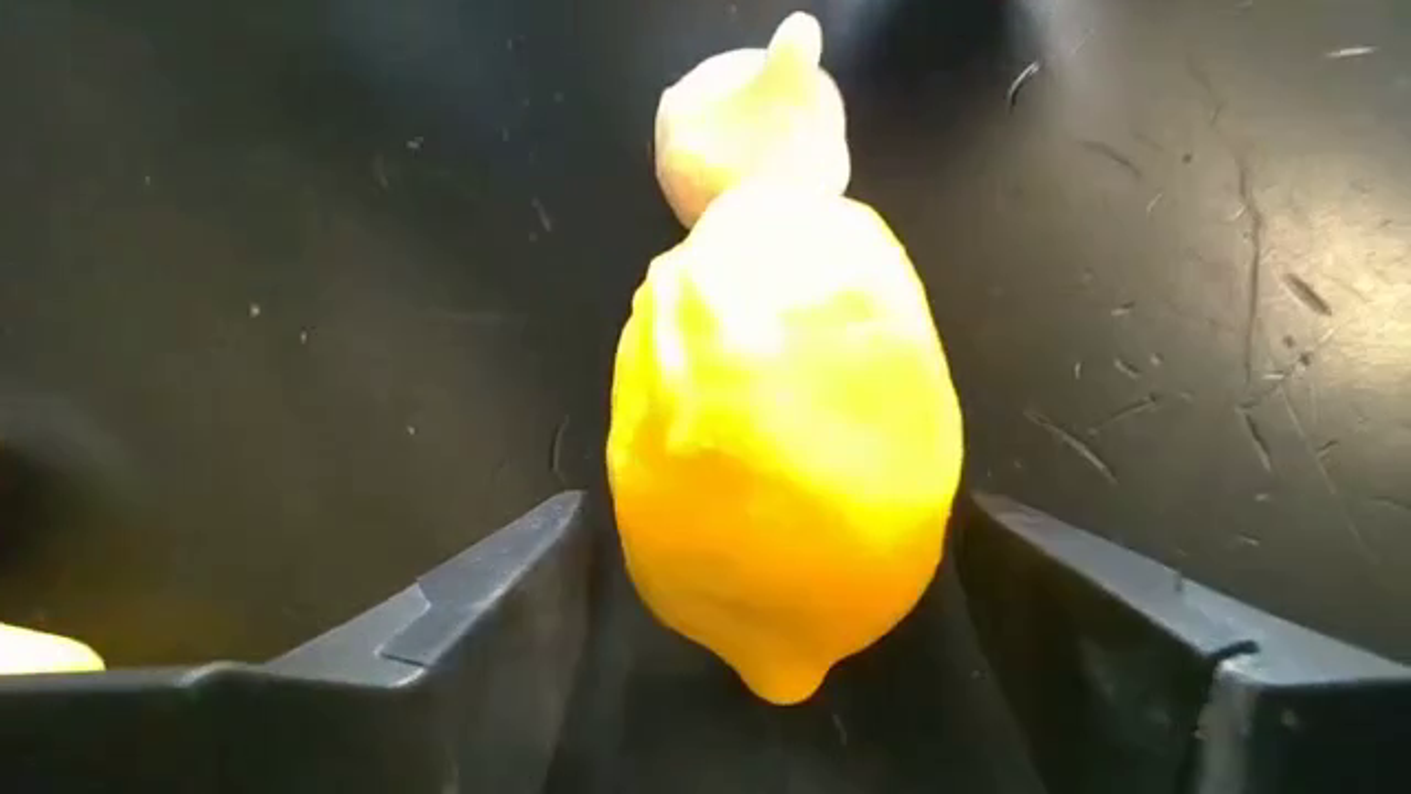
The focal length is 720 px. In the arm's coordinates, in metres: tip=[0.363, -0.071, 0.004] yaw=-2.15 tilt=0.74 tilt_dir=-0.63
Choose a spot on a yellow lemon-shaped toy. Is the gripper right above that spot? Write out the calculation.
Yellow lemon-shaped toy: at (785, 497)
Where the gripper would land: (787, 521)
Gap right in the picture ≈ -0.004 m
Gap up in the picture ≈ -0.004 m
Picture right, in the arm's axes = (cos(yaw), sin(yaw)) = (cos(-2.15), sin(-2.15)) = (-0.547, -0.837)
Picture up, in the arm's axes = (-sin(yaw), cos(yaw)) = (0.837, -0.547)
Move = gap right * picture right + gap up * picture up = -0.004 * (-0.547, -0.837) + (-0.004) * (0.837, -0.547) = (-0.001, 0.006) m
New position = tip + move = (0.363, -0.071) + (-0.001, 0.006) = (0.362, -0.065) m
Length of the move = sqrt((-0.001)^2 + 0.006^2) = 0.006 m
Lined up (within 0.02 m)? 0.006 < 0.02, so yes
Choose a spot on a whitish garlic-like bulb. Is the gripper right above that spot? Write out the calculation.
Whitish garlic-like bulb: at (752, 111)
Where the gripper would land: (787, 521)
Gap right in the picture ≈ -0.005 m
Gap up in the picture ≈ 0.065 m
Picture right, in the arm's axes = (cos(yaw), sin(yaw)) = (cos(-2.15), sin(-2.15)) = (-0.547, -0.837)
Picture up, in the arm's axes = (-sin(yaw), cos(yaw)) = (0.837, -0.547)
Move = gap right * picture right + gap up * picture up = -0.005 * (-0.547, -0.837) + 0.065 * (0.837, -0.547) = (0.057, -0.031) m
New position = tip + move = (0.363, -0.071) + (0.057, -0.031) = (0.420, -0.102) m
Length of the move = sqrt(0.057^2 + (-0.031)^2) = 0.065 m
Lined up (within 0.02 m)? 0.065 >= 0.02, so no
